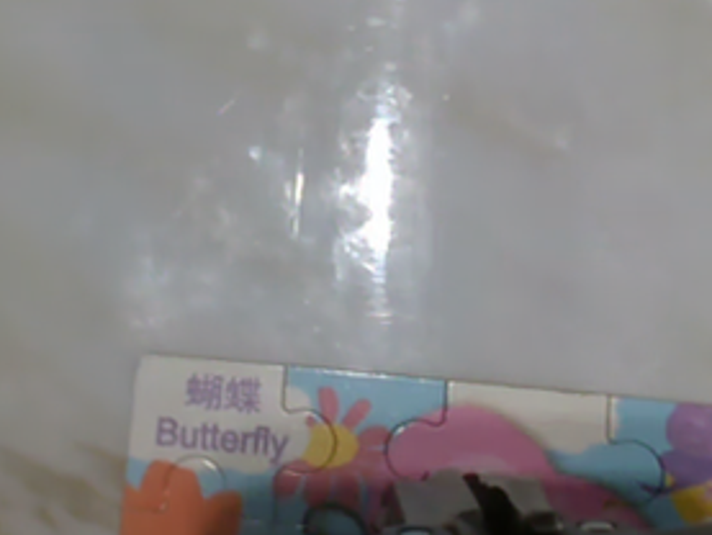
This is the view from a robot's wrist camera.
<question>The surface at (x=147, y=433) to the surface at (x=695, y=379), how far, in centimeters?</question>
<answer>approximately 10.6 centimeters</answer>
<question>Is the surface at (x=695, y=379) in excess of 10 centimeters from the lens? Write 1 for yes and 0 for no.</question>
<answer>1</answer>
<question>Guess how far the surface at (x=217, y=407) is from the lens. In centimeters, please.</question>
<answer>approximately 22.4 centimeters</answer>
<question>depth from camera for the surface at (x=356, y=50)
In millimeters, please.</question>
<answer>approximately 232 millimeters</answer>
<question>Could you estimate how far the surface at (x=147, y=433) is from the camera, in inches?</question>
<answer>approximately 8.8 inches</answer>
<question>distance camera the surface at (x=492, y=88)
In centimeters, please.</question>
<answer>approximately 23.2 centimeters</answer>
